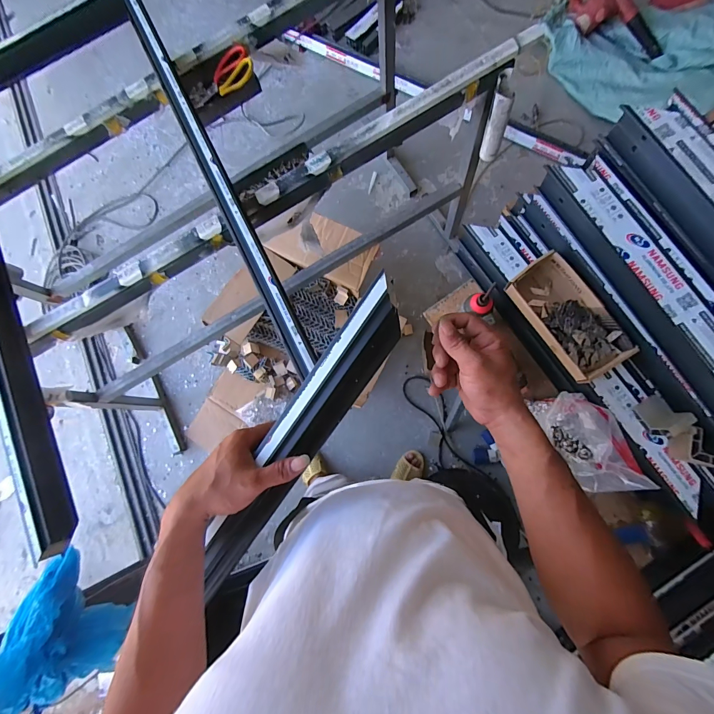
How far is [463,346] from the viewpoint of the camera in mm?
370

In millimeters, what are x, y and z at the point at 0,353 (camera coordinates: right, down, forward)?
(-684, -7, 681)

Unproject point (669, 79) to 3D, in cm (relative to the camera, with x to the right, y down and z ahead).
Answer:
(110.4, -98.0, 125.1)

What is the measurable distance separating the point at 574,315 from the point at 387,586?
50.2cm

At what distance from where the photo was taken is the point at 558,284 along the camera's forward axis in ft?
1.914

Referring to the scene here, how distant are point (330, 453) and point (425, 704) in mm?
1152

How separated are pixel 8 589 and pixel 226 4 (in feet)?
9.238

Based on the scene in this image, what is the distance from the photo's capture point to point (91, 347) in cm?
153.4

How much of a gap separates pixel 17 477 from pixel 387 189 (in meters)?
1.460

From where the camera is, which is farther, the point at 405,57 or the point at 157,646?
the point at 405,57

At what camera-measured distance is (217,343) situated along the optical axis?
1457 mm

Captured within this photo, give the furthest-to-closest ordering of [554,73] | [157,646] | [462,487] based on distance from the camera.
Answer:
[554,73]
[462,487]
[157,646]

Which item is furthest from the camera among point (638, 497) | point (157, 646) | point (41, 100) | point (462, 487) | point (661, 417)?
point (41, 100)

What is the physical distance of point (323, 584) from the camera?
277 mm

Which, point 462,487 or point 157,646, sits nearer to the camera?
point 157,646

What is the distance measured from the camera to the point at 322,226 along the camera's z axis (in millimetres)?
1198

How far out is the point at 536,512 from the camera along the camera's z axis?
14.47 inches

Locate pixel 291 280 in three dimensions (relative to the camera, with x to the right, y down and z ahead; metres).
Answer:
(-0.208, -0.242, 1.120)

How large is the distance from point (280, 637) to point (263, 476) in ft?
0.514

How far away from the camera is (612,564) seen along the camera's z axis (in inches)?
12.95

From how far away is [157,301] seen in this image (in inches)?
58.49

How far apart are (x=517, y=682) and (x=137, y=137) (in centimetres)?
219.7

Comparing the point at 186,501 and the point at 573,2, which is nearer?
the point at 186,501
